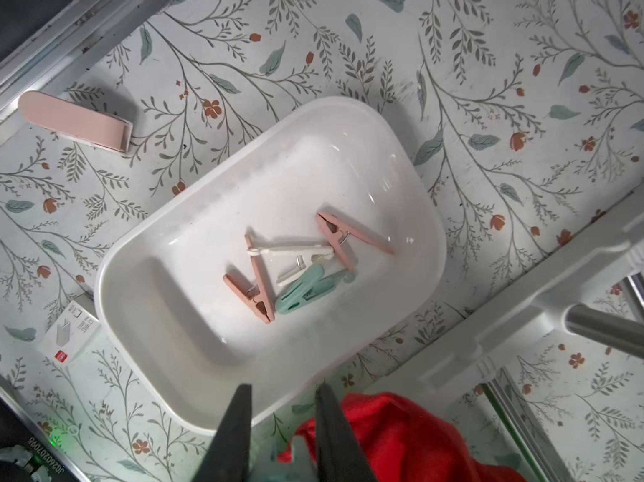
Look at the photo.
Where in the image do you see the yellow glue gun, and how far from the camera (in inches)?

No yellow glue gun visible.

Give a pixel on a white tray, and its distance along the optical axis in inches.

[150, 271], 9.9 inches

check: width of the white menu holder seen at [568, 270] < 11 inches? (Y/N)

Not in view.

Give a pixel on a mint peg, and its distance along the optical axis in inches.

[302, 291], 9.8 inches

